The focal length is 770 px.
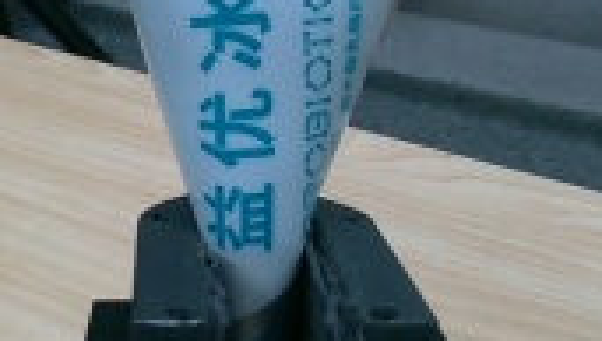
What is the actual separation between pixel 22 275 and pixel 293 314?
1.104 feet

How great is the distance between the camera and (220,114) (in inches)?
3.11

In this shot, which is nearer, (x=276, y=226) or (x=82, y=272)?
(x=276, y=226)

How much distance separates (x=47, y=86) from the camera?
51.6 cm

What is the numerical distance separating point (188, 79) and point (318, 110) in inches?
0.54

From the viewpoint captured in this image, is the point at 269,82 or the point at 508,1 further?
the point at 508,1

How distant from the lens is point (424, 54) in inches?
62.37

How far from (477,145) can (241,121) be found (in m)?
1.38

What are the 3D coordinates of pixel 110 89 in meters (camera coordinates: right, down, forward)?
(-0.130, -0.055, 0.513)

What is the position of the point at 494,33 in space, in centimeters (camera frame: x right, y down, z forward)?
(37.9, -27.3, 162.8)

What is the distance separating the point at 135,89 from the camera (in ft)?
1.68

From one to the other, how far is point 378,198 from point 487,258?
67mm

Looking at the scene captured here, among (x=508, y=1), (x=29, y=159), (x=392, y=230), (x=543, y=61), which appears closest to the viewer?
(x=392, y=230)

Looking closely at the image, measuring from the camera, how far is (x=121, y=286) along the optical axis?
39.0cm

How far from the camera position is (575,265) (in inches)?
16.00

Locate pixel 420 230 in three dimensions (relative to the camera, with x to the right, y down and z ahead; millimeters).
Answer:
(62, 32, 422)

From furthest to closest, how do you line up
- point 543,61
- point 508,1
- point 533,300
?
1. point 508,1
2. point 543,61
3. point 533,300

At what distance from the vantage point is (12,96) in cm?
50.7

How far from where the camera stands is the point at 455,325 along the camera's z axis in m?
0.38

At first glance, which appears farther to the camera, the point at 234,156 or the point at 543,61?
the point at 543,61

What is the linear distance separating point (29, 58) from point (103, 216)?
17.7 cm

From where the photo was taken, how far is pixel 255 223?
0.09m

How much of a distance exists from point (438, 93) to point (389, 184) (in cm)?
109.1
